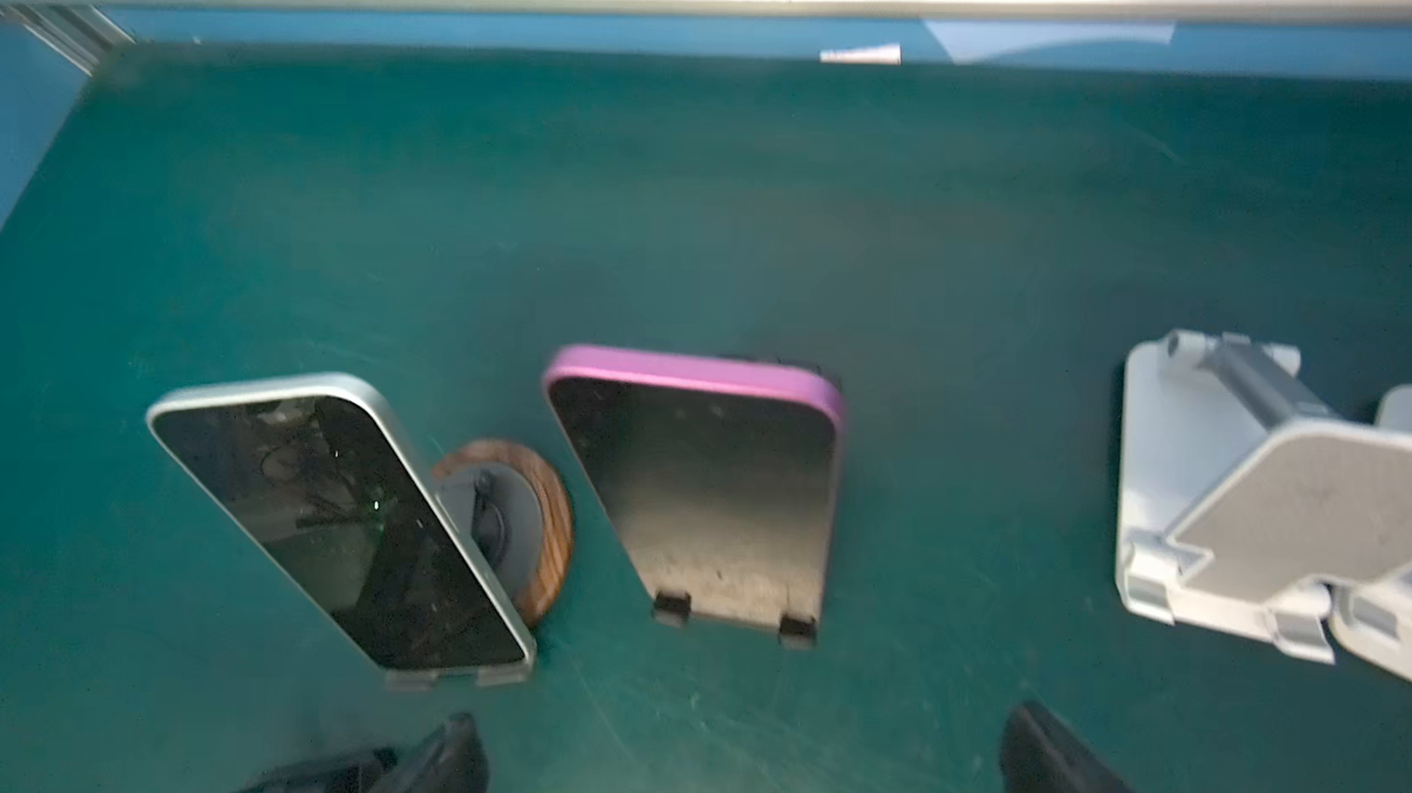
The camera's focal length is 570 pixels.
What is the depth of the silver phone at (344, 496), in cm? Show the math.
Actual size ≈ 15.3 cm
Opposite edges: (235, 383), (518, 678)
Size in pixels = sqrt((518 - 235)^2 + (678 - 383)^2) = 409 px
Depth = focal length * actual size / size in pixels = 570 * 15.3 / 409 = 21.3 cm
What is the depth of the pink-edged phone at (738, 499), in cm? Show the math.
Actual size ≈ 7.0 cm
Opposite edges: (591, 483), (835, 511)
Size in pixels = sqrt((835 - 591)^2 + (511 - 483)^2) = 246 px
Depth = focal length * actual size / size in pixels = 570 * 7.0 / 246 = 16.2 cm
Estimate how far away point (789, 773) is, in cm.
23.9
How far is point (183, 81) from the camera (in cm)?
42.5
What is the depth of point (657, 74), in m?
0.364
